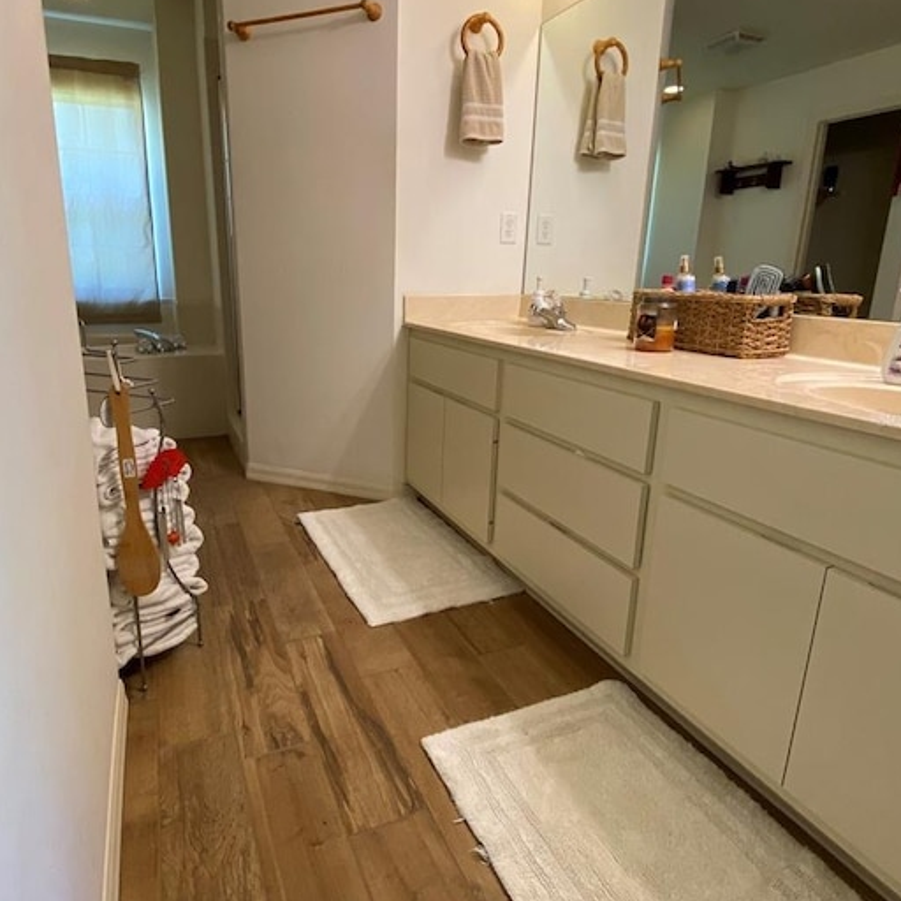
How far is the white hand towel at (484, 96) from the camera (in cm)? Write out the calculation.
Endpoints: (481, 49), (481, 145)
True span ≈ 37.7 cm
Span in the image = 145 - 49 = 96 px
Focal length ≈ 590 px
Distance from the camera = focal length × true span / span in the image = 590 × 37.7 / 96 = 231.7 cm
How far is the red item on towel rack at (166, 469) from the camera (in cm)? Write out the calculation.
Endpoints: (139, 484), (186, 457)
True span ≈ 13.9 cm
Span in the image = √((186 - 139)² + (484 - 457)²) = 54 px
Distance from the camera = focal length × true span / span in the image = 590 × 13.9 / 54 = 151.9 cm
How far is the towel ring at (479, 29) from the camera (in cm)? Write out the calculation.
Endpoints: (468, 16), (500, 57)
True span ≈ 20.3 cm
Span in the image = √((500 - 468)² + (57 - 16)²) = 52 px
Distance from the camera = focal length × true span / span in the image = 590 × 20.3 / 52 = 230.3 cm
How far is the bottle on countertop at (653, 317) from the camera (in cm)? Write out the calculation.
Endpoints: (653, 290), (653, 352)
True span ≈ 17.3 cm
Span in the image = 352 - 290 = 62 px
Distance from the camera = focal length × true span / span in the image = 590 × 17.3 / 62 = 164.6 cm
